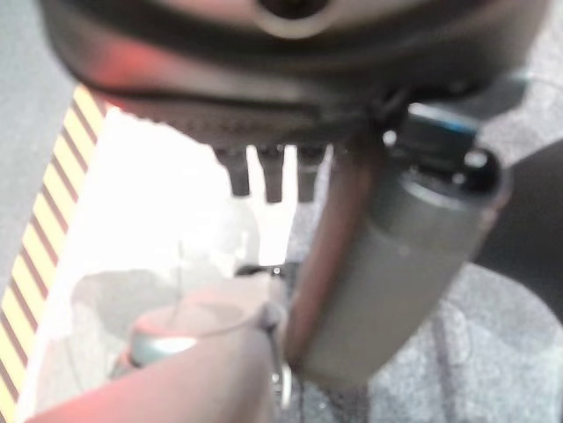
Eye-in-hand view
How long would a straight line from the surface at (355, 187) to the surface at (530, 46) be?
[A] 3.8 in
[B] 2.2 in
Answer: B
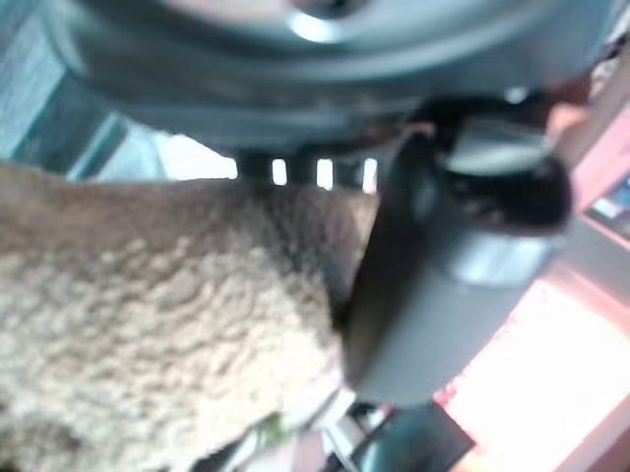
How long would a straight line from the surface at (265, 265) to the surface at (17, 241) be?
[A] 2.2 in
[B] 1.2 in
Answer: A
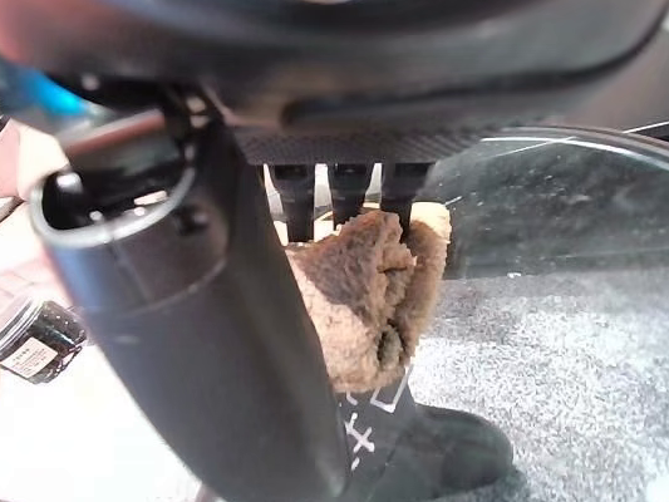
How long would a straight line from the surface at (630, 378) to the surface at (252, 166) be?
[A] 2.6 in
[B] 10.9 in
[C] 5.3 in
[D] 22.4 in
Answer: C
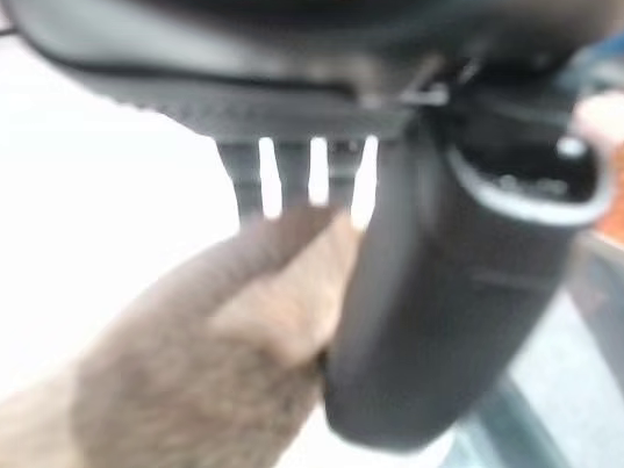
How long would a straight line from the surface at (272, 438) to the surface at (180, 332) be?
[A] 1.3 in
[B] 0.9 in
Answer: A
